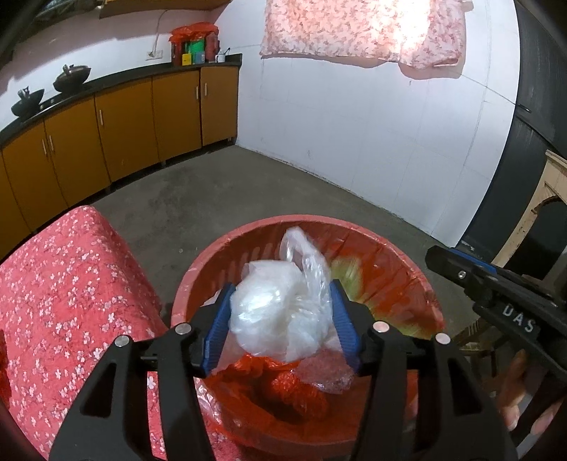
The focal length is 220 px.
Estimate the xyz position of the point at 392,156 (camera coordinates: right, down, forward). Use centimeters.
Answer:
(59.5, -40.9, 104.1)

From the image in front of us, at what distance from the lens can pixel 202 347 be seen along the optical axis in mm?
67

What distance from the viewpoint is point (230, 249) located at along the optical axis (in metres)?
0.247

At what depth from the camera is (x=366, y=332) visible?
74mm

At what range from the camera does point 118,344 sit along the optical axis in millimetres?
55

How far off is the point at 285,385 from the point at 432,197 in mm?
1161

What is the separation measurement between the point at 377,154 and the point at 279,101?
773mm

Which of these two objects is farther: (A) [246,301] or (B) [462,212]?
(B) [462,212]

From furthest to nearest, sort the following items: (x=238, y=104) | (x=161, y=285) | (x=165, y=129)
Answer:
(x=238, y=104) → (x=165, y=129) → (x=161, y=285)

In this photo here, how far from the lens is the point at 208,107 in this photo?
4.699 feet

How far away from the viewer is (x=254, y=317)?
0.299ft

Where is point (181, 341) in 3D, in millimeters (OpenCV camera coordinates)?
(-37, 40, 65)

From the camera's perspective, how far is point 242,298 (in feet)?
0.325

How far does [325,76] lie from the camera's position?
1.041 m

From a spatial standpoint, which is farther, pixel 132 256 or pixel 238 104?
pixel 238 104

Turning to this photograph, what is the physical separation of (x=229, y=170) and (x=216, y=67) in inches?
33.53

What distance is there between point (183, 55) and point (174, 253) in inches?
65.80
